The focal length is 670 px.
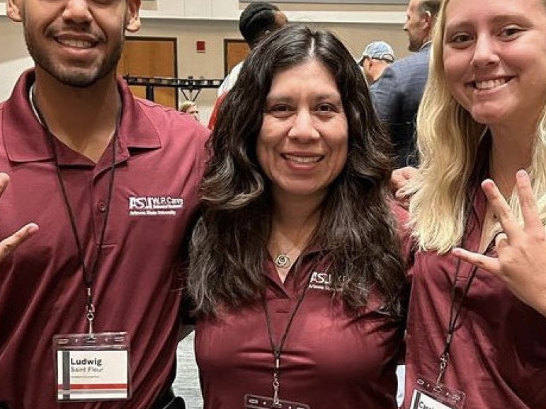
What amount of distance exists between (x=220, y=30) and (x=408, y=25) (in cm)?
747

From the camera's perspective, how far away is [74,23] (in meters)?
1.40

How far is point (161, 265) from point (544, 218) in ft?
2.66

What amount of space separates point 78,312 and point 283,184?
526 millimetres

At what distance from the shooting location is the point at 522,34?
3.97 ft

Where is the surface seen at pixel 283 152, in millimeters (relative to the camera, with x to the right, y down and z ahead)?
(24, -119, 1537)

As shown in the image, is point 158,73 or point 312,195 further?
point 158,73

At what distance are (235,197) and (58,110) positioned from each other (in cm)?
44

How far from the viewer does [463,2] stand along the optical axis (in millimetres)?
1259

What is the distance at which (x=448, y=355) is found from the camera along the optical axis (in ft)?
4.33

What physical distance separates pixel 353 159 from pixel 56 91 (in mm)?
690

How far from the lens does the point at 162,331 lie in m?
1.54

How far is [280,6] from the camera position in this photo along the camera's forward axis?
10561 millimetres

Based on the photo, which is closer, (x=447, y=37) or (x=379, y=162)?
(x=447, y=37)

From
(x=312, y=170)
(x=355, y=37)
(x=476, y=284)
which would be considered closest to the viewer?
(x=476, y=284)

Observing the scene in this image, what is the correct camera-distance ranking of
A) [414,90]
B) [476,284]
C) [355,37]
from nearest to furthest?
1. [476,284]
2. [414,90]
3. [355,37]

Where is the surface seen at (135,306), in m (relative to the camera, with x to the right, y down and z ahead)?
(-0.30, 0.22, 1.49)

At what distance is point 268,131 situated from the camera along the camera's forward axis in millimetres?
1552

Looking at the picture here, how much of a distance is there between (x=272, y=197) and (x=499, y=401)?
703 mm

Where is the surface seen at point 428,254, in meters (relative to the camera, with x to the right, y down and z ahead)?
(0.32, 0.10, 1.39)

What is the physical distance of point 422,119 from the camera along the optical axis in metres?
1.53

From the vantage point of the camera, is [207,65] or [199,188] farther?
[207,65]

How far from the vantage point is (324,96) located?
5.02 ft
